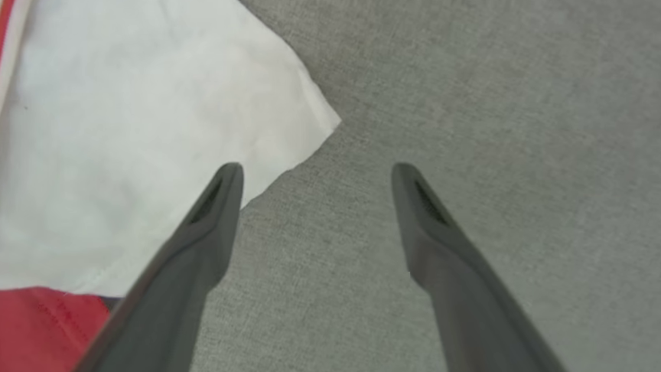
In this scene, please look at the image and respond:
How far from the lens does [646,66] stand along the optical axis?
0.157 m

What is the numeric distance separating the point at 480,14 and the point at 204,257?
13.3 centimetres

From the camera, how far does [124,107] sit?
0.444 ft

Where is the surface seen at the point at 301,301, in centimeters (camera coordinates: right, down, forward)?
(-1.4, 5.3, 17.5)

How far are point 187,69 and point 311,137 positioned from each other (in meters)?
0.054

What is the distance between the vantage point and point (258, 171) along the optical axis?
150mm

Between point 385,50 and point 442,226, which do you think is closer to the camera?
point 442,226

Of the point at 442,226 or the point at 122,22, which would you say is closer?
the point at 442,226

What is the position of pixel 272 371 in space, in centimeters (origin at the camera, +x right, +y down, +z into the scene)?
(-2.9, 9.1, 19.0)

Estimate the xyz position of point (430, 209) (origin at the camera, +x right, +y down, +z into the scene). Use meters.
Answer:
(0.024, 0.005, 0.091)

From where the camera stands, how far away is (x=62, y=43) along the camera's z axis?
12.5 centimetres

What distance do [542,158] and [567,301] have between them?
0.080 m

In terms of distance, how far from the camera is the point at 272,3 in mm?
129

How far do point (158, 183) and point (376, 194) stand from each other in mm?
90

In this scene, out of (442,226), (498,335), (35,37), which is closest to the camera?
(498,335)

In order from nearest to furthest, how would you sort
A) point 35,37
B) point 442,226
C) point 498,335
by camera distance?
point 498,335 < point 442,226 < point 35,37

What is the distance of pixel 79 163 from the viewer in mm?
141

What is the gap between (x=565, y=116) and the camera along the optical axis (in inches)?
6.27

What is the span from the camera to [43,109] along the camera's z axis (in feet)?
0.437

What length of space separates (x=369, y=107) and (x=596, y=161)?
0.106 m

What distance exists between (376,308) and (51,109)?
162 millimetres

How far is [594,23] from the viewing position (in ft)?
0.485
